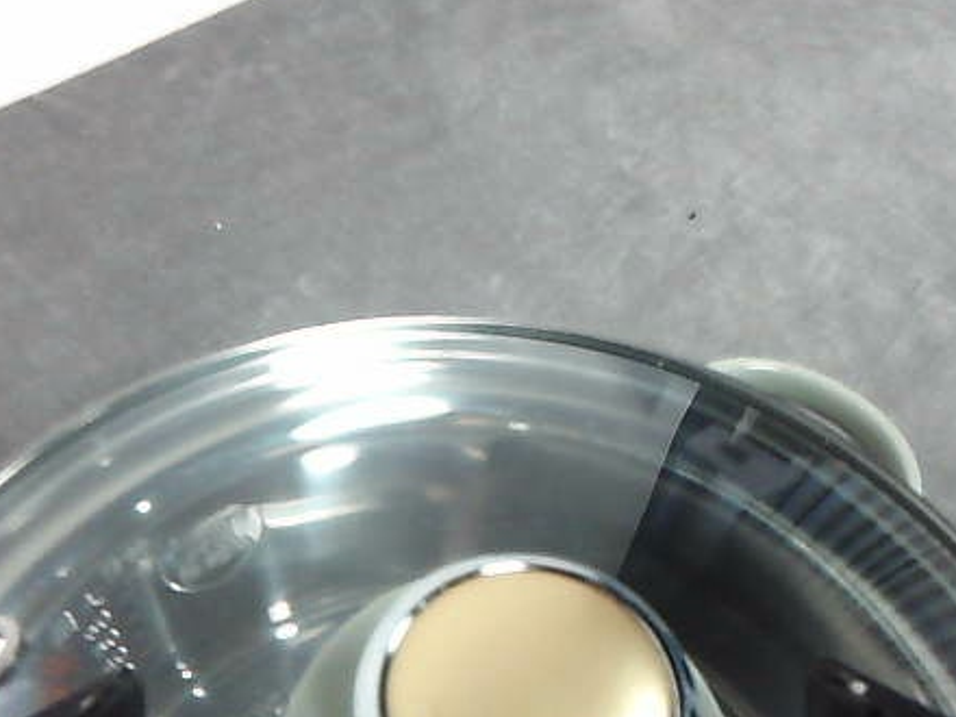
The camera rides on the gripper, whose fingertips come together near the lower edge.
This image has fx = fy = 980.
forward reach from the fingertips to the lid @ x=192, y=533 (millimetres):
90
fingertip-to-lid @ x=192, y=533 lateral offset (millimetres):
64 left
